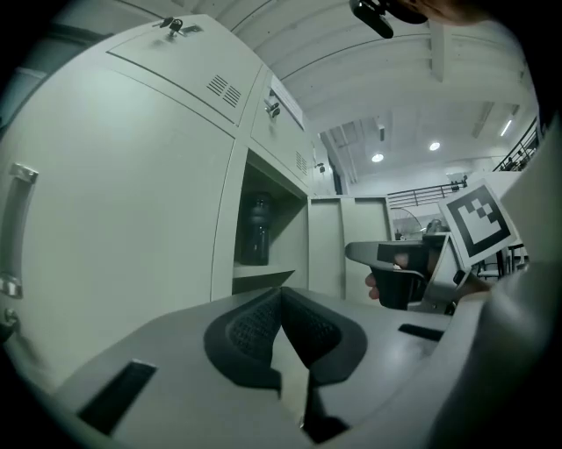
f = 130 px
Between the surface at 207,295 and the surface at 342,144, the more distant from the lens is the surface at 342,144.
The distance from the camera to the surface at 386,235 is 34.1 centimeters.
In camera coordinates, the surface at 371,158 has a depth of 500.8 centimeters.
